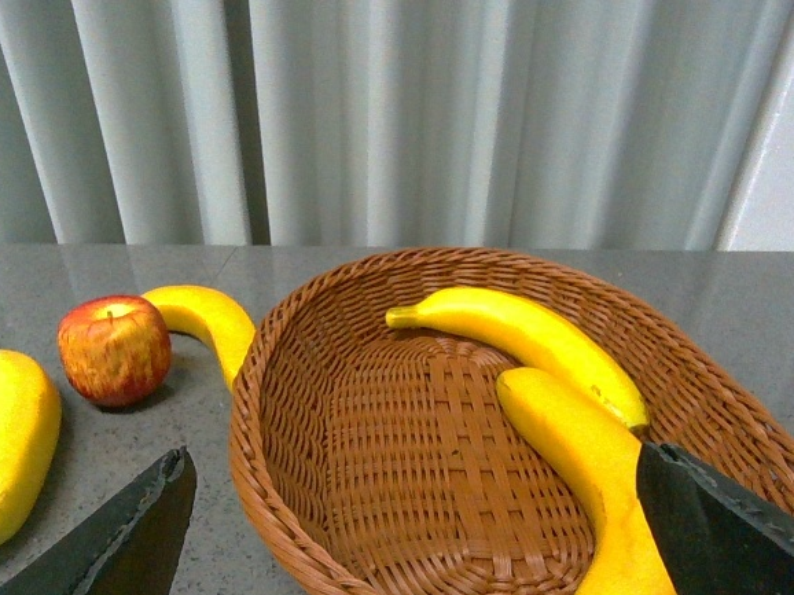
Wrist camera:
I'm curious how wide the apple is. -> roughly 6.8 cm
